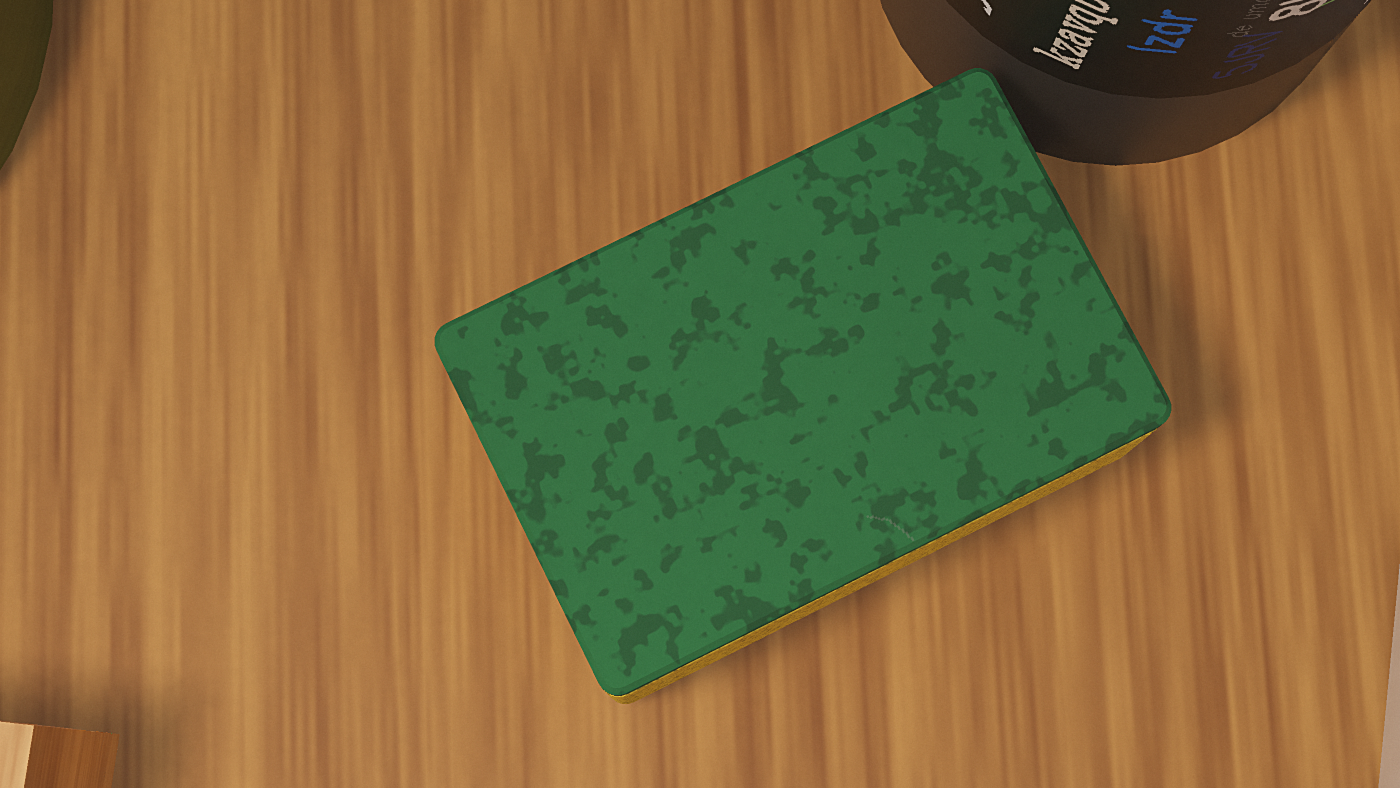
Input: Estimate, in the real 3D scene, the distance from the sponge at pixel [801, 384] to pixel [1140, 398]. Answer in inches. Digits only.
Output: 2.1
Input: If I'm looking through this camera, how far away is pixel [1118, 547] in inches? Digits only.
Output: 15.5
Input: Give the depth of the sponge at pixel [801, 384] relative to the camera. Answer in inches. Digits only.
Output: 14.1
